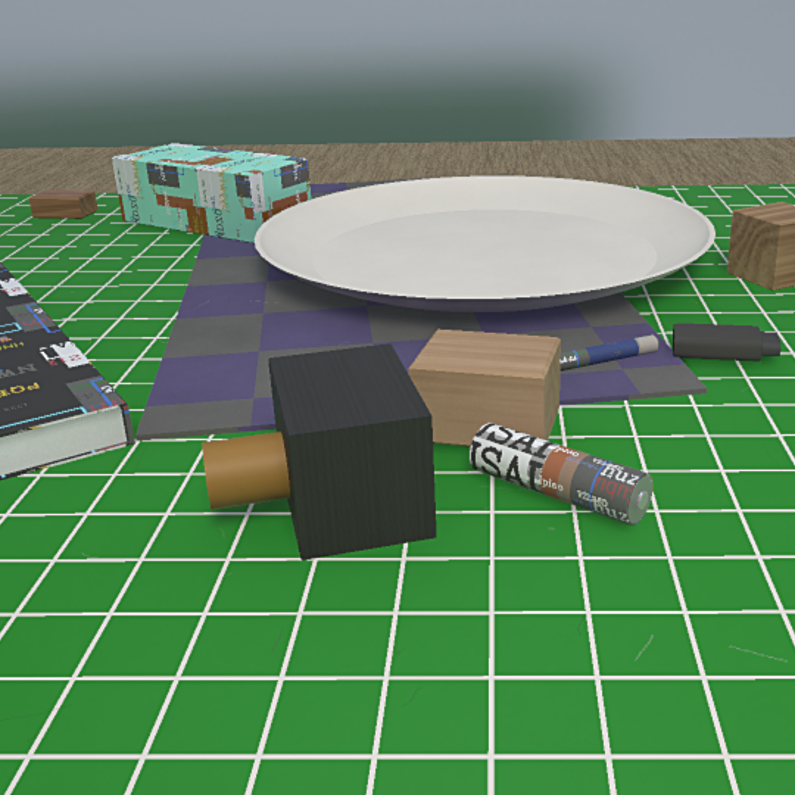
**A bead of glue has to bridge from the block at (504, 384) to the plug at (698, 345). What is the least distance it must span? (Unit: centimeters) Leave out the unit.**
7.7

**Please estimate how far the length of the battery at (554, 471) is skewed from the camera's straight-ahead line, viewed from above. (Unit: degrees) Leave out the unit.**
47

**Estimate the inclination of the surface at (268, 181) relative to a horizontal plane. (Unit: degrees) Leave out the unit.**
90

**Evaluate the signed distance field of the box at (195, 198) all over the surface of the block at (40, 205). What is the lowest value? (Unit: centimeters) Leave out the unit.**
3.9

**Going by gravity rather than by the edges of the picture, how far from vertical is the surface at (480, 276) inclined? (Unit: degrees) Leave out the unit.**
90

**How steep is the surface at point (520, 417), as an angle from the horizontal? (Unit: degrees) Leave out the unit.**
90

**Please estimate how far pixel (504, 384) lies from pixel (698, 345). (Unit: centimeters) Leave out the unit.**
12.6

